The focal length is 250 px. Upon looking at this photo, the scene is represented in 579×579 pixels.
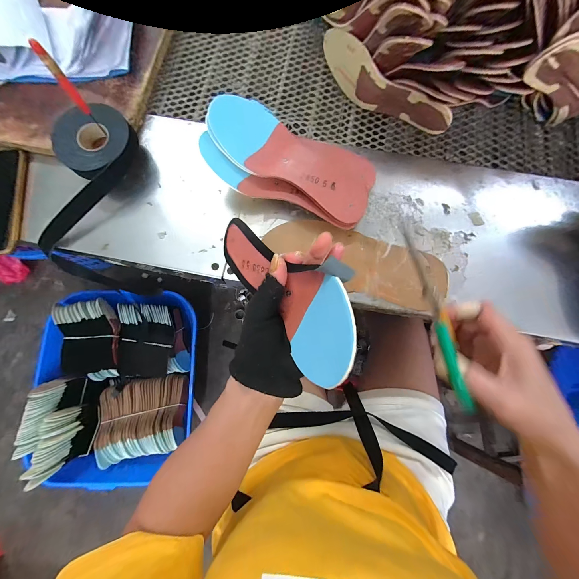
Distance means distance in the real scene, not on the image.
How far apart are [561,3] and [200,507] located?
621mm

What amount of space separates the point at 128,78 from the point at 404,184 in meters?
0.448

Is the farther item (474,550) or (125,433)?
(474,550)

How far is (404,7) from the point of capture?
26.2 centimetres

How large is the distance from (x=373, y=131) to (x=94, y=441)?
1.152 meters

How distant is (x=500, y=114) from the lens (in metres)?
0.409

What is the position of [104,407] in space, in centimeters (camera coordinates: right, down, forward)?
(-62.8, 40.0, 84.2)

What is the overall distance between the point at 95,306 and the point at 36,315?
521 millimetres

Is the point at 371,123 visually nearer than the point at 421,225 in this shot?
No

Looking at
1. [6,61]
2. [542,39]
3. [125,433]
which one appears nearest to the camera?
[542,39]

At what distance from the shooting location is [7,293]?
1.036 m

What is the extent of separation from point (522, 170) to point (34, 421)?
4.373 feet

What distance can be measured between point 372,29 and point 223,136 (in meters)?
0.240

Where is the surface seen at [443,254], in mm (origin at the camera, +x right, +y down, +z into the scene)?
(207, -47, 335)

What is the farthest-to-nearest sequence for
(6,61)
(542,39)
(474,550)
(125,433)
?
(474,550)
(125,433)
(6,61)
(542,39)

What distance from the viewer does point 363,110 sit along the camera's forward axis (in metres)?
0.417

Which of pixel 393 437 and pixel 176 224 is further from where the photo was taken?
pixel 393 437

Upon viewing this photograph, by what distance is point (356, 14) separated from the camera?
325 millimetres

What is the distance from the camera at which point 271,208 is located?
14.18 inches

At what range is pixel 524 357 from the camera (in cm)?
20.6

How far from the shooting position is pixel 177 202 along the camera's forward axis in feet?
1.185

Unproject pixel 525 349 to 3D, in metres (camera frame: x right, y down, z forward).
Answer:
(0.198, 0.051, 0.209)

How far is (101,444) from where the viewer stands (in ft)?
2.646
